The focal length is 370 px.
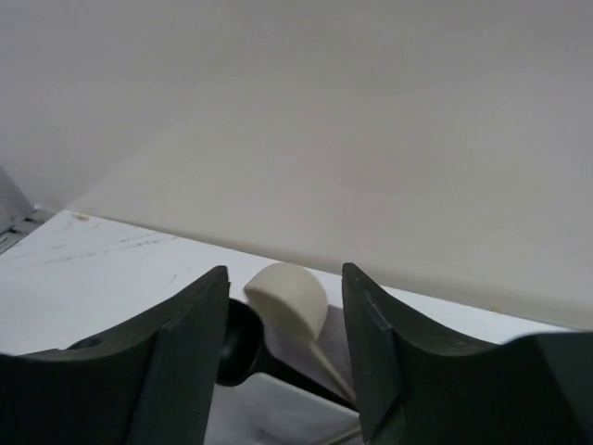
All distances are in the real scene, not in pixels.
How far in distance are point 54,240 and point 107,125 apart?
0.233 m

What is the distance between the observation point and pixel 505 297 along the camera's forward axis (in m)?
0.350

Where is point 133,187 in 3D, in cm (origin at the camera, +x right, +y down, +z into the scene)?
(-21.4, -4.9, 47.6)

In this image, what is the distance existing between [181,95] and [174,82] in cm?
1.2

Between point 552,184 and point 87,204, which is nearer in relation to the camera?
point 552,184

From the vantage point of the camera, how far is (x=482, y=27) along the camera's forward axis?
0.717 feet

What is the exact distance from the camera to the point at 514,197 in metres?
0.281

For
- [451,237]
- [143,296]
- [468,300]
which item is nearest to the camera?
[451,237]

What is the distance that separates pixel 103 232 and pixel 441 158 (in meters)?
0.475

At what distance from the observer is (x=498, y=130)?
0.253m

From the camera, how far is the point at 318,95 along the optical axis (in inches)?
11.38

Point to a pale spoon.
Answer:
[289, 295]

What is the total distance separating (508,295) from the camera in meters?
0.348

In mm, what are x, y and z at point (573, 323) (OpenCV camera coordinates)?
(257, 91, 338)

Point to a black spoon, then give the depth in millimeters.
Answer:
(238, 346), 205 millimeters

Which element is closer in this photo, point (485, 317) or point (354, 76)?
point (354, 76)

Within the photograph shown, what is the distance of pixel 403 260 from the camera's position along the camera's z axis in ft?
1.217

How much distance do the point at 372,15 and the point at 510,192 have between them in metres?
0.166

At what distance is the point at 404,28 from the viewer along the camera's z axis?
9.24 inches

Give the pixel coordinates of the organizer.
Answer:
[279,412]
